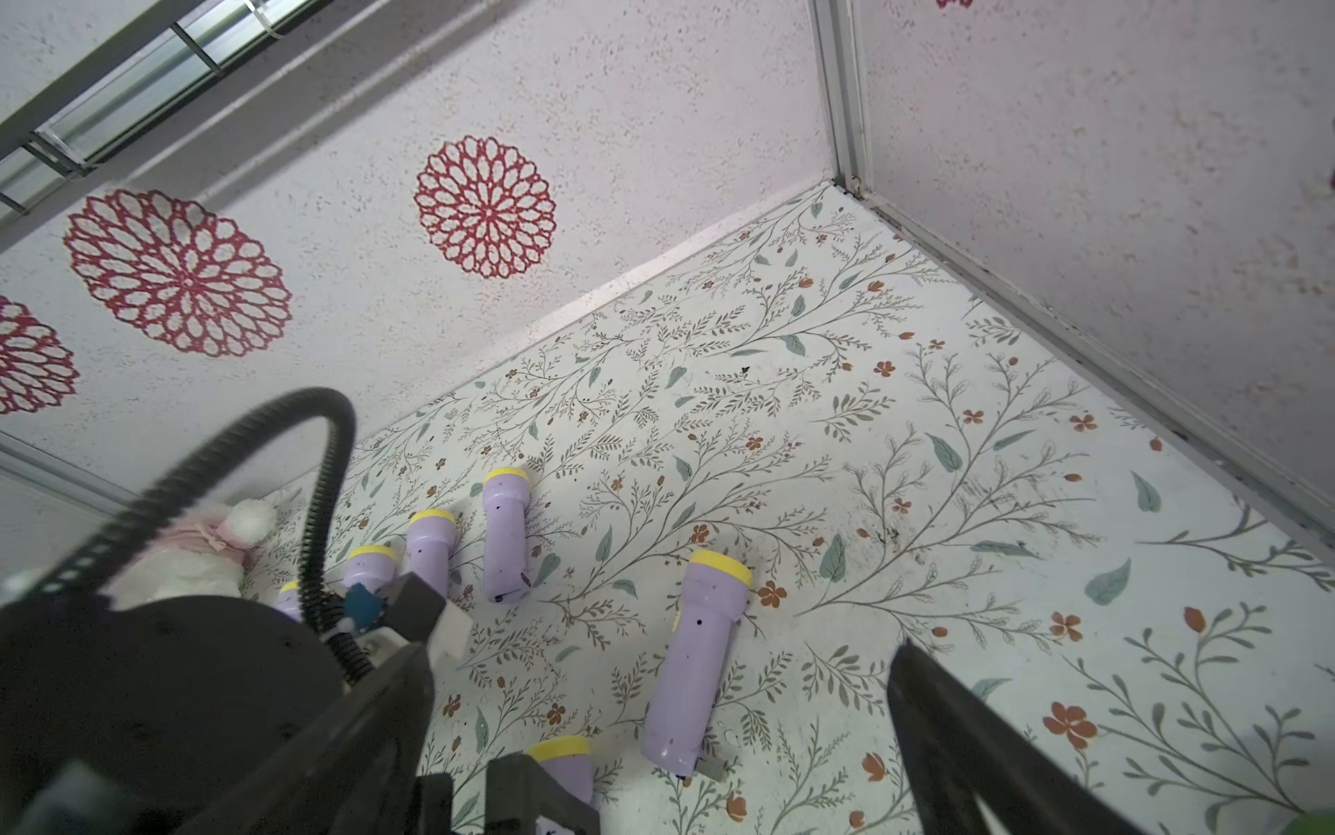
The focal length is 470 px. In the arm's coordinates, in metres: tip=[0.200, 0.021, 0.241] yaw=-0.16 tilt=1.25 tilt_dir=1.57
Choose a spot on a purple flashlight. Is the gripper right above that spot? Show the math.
Purple flashlight: at (716, 586)
Spot straight below the gripper: (852, 800)
Gap right in the image: about -0.053 m
Gap up in the image: about 0.103 m
Image right, in the arm's axes = (cos(yaw), sin(yaw)) = (cos(-0.16), sin(-0.16)) = (0.987, -0.159)
Image up, in the arm's axes = (-sin(yaw), cos(yaw)) = (0.159, 0.987)
Move = gap right * image right + gap up * image up = -0.053 * (0.987, -0.159) + 0.103 * (0.159, 0.987) = (-0.036, 0.110) m
New position = tip + move = (0.200, 0.021) + (-0.036, 0.110) = (0.164, 0.131) m
Length of the move = sqrt((-0.036)^2 + 0.110^2) = 0.116 m
Lined up (within 0.02 m)? 0.116 >= 0.02, so no
